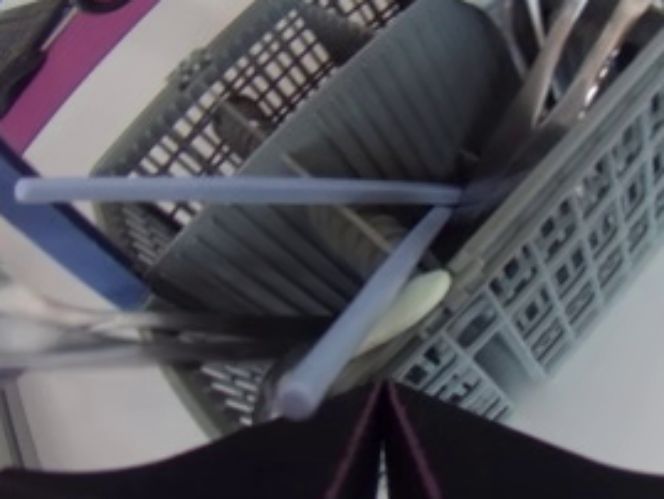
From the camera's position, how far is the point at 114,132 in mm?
472

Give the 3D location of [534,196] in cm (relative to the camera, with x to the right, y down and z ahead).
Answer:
(4.4, -1.2, 11.6)

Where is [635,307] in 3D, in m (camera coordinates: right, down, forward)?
(0.119, 0.023, 0.198)

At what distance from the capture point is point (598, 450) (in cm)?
18.1

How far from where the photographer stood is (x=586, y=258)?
0.14 meters

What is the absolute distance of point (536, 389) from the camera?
20.3 cm

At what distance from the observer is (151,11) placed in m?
0.58

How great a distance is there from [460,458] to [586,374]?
0.529 ft

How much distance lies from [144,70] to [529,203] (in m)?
0.48

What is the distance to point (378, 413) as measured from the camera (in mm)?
89

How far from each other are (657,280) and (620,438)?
0.07 meters

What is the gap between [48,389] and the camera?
1.172ft

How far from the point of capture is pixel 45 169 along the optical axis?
1.706ft

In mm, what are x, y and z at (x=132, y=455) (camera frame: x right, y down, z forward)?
(-115, 116, 290)

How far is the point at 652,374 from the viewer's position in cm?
18.3
